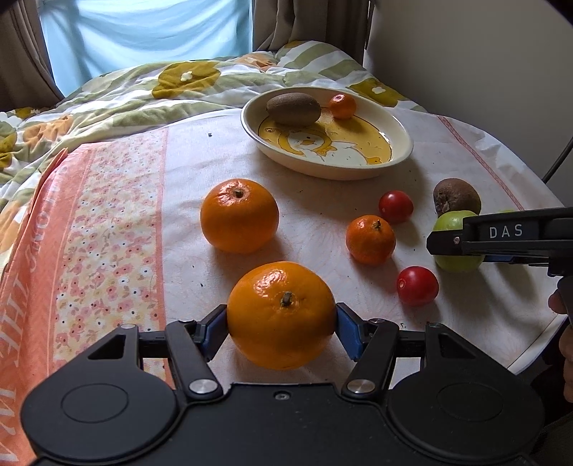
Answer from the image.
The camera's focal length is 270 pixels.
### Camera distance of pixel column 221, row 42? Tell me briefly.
Depth: 43.5 inches.

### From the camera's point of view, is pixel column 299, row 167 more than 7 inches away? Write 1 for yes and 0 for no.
1

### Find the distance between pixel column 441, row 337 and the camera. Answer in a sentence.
It's roughly 3.3 inches from the lens.

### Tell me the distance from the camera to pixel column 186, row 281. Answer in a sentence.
I'd say 7.4 inches.

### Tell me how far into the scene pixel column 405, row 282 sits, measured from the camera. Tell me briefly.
Approximately 6.9 inches.

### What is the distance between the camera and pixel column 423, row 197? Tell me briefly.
10.1 inches, roughly.

